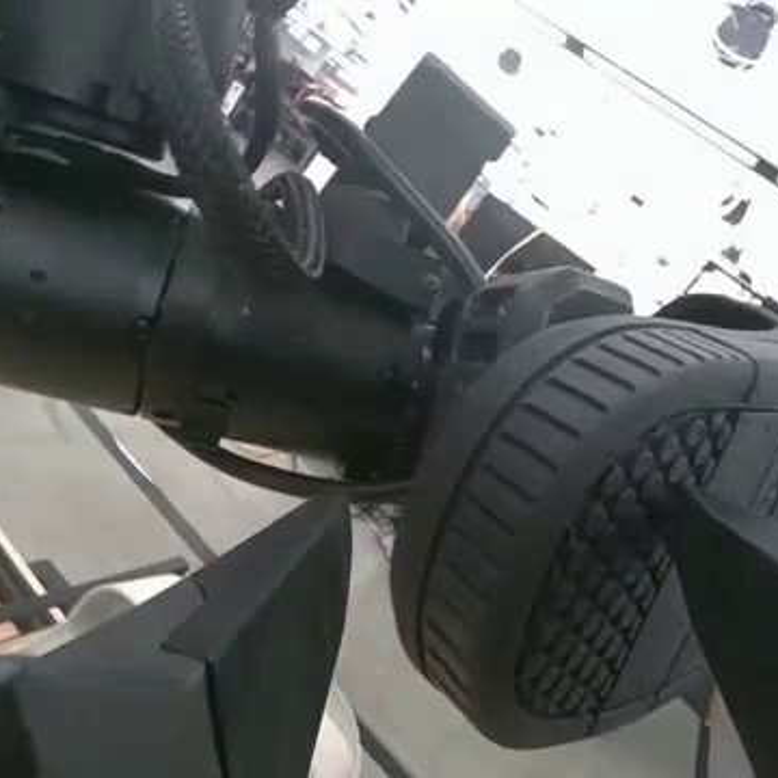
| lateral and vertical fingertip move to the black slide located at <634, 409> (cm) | 1.7 right, then 1.8 up |
